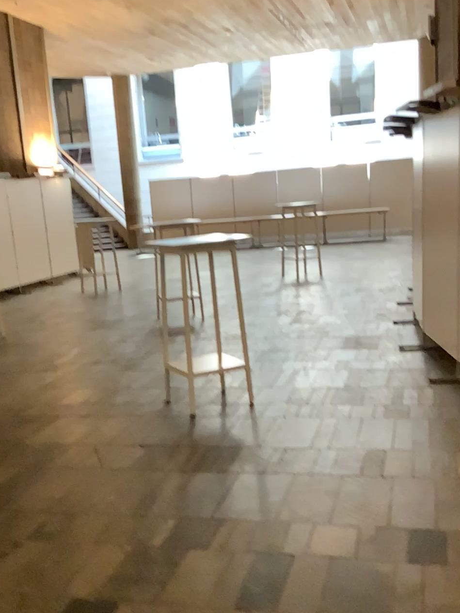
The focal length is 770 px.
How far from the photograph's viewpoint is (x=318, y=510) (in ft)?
11.9

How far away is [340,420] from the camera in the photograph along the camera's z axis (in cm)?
494

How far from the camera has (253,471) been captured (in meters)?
4.22

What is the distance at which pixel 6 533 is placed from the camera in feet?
11.8

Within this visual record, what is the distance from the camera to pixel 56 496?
4.02m

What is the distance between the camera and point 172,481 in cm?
414

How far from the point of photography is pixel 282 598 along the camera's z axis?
286 cm

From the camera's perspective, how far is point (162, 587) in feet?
9.81
